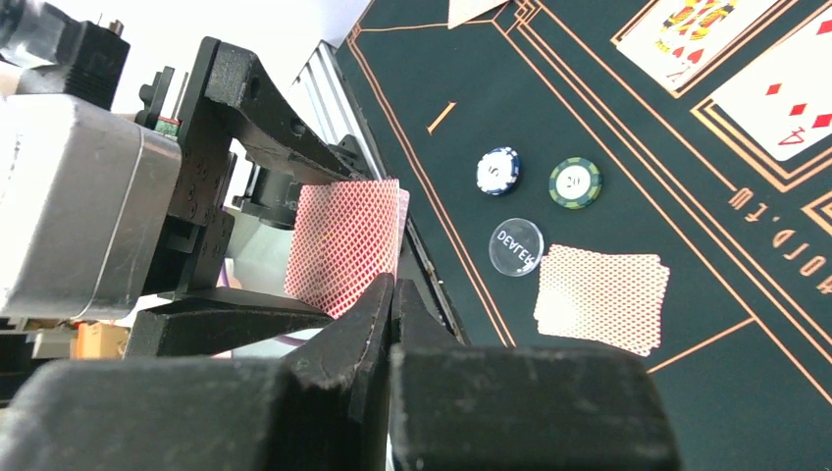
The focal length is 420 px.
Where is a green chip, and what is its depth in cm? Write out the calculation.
Location: (576, 176)
Edges: (549, 183), (600, 183)
Apparent size = 600 - 549 = 51 px
Physical size ≈ 3.9 cm
Distance = focal length * physical size / apparent size = 420 * 3.9 / 51 = 32.1 cm
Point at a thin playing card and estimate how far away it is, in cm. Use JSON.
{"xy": [686, 29], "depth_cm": 29.7}
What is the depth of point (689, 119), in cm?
28.7
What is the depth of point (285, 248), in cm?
64.1
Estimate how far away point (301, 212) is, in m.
0.24
